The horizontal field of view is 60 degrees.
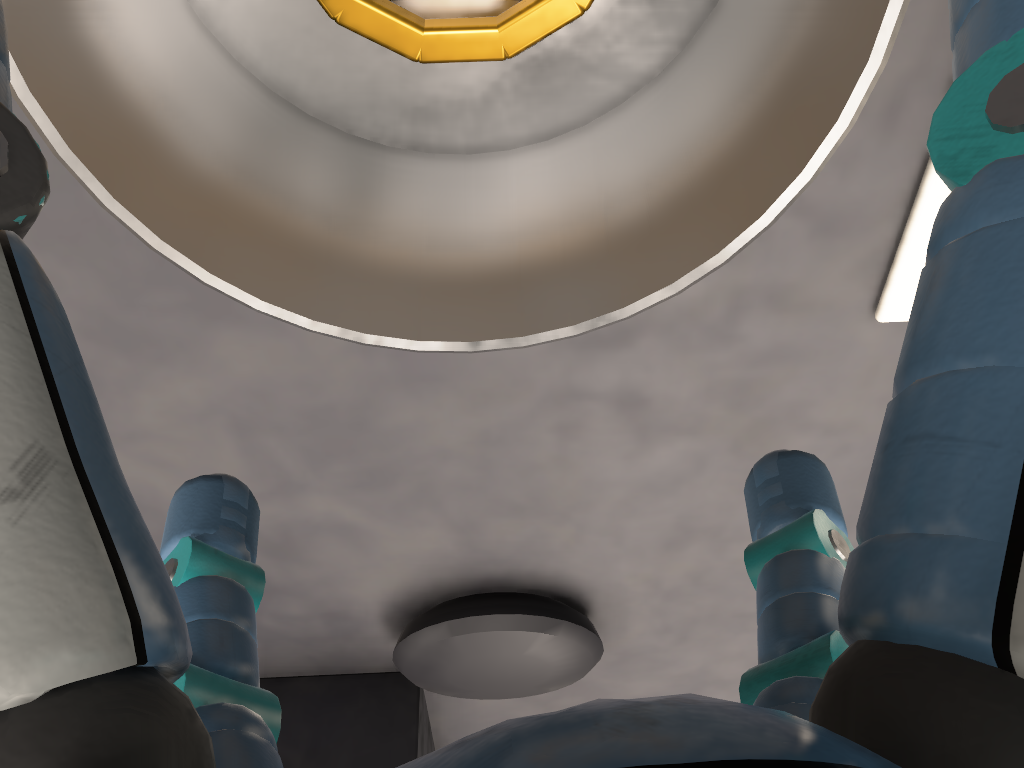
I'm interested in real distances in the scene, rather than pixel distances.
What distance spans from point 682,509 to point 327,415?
0.607 feet

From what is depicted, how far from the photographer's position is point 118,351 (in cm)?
36.1

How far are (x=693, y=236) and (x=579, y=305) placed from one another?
0.034 m

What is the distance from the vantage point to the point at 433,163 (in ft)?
0.957

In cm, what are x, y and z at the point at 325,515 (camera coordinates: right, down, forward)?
(-9.3, 6.6, 44.2)

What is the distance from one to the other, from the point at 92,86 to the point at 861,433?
1.140 ft

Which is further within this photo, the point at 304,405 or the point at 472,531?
the point at 472,531

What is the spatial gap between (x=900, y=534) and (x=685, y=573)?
0.457 m

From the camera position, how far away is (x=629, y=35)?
0.271 metres

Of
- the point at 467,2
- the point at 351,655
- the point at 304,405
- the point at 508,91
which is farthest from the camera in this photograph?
the point at 351,655

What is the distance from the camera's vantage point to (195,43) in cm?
25.4

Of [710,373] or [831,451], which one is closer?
[710,373]

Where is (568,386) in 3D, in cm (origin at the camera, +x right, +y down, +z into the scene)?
(2.5, 0.1, 38.5)

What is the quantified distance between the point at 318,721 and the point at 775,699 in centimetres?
47.6

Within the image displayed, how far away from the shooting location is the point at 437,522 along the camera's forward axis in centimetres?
45.0

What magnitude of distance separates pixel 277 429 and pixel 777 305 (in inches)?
8.74

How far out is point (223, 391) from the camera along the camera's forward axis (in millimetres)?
379

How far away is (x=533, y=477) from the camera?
428 mm

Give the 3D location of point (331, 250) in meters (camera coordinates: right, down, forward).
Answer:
(-0.050, -0.037, 0.245)

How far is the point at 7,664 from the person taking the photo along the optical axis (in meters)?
0.043

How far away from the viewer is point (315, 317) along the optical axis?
22.4 cm

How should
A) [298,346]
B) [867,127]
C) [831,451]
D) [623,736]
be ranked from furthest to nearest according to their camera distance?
1. [831,451]
2. [298,346]
3. [867,127]
4. [623,736]
